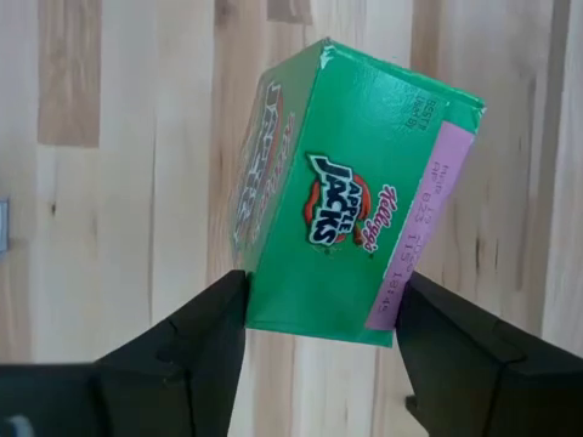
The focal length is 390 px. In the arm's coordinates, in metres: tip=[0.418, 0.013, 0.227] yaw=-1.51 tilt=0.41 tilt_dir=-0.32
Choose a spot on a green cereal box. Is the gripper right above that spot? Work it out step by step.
Green cereal box: at (349, 206)
Where the gripper would land: (316, 288)
Offset right in the picture ≈ 0.004 m
Offset up in the picture ≈ 0.022 m
Picture right, in the arm's axes = (cos(yaw), sin(yaw)) = (cos(-1.51), sin(-1.51)) = (0.061, -0.998)
Picture up, in the arm's axes = (-sin(yaw), cos(yaw)) = (0.998, 0.061)
Move = offset right · picture right + offset up · picture up = 0.004 · (0.061, -0.998) + 0.022 · (0.998, 0.061) = (0.022, -0.003) m
Goal = tip + move = (0.418, 0.013) + (0.022, -0.003) = (0.440, 0.010) m
Length of the move = √(0.022² + (-0.003)²) = 0.022 m
Lined up (within 0.02 m)? 0.022 ≥ 0.02, so no
